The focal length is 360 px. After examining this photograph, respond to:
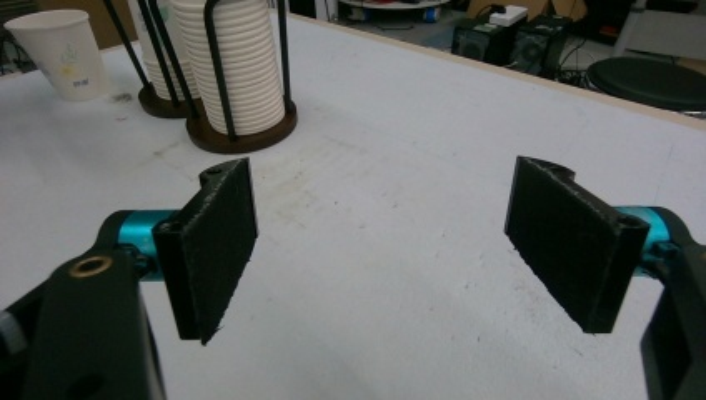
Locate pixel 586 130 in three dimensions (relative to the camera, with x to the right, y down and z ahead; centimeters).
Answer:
(22.6, -6.6, 34.6)

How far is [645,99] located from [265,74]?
97.6cm

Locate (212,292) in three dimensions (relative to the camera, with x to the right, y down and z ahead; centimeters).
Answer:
(-3.2, 2.1, 8.3)

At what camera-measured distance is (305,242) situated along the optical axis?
24.6 centimetres

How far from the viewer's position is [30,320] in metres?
0.063

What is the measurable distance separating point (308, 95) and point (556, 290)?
36.7cm

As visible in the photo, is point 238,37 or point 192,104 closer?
point 238,37

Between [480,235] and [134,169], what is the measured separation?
28.9 cm

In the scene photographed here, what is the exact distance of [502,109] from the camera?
15.02 inches

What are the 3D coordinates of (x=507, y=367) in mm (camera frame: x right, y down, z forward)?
(78, 84, 181)

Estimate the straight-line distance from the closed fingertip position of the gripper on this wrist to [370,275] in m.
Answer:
0.119

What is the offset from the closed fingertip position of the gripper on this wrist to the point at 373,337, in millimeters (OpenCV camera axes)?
(3, 67, 81)

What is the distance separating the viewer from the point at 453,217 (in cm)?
26.1

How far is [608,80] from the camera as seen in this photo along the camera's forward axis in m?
0.933

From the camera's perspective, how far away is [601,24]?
2237 mm

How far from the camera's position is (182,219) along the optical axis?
0.250 feet

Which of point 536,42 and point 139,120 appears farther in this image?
point 536,42

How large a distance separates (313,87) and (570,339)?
35.5 centimetres

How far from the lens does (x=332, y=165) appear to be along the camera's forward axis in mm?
311

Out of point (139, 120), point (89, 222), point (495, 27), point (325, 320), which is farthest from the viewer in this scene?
point (495, 27)

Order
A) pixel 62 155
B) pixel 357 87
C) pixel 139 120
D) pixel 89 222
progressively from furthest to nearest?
pixel 357 87
pixel 139 120
pixel 62 155
pixel 89 222

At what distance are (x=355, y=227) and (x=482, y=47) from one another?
160.6 cm

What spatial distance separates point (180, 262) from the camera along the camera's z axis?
0.072m

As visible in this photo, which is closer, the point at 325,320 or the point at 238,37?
the point at 325,320

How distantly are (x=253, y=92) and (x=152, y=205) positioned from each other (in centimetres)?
12.3

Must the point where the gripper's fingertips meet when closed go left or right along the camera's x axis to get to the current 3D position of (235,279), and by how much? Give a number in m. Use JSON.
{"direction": "left", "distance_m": 0.040}

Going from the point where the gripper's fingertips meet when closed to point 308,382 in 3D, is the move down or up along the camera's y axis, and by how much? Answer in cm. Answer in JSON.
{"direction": "down", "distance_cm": 8.3}
